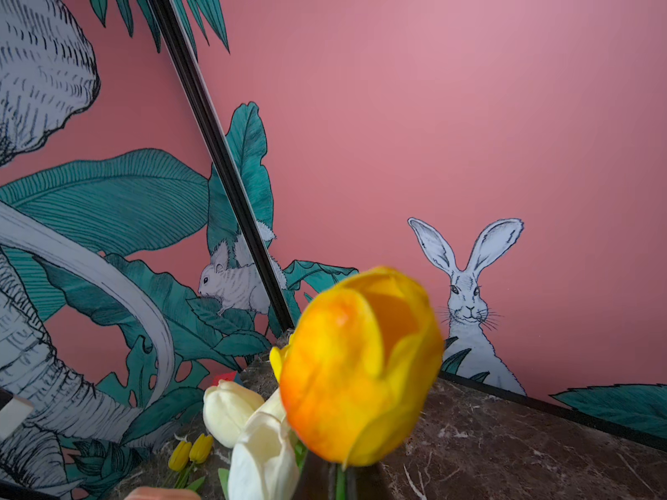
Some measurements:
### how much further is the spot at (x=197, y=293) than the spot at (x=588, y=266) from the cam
0.328 m.

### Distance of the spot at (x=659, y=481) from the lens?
0.315 m.

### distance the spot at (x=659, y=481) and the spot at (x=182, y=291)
0.824 m.

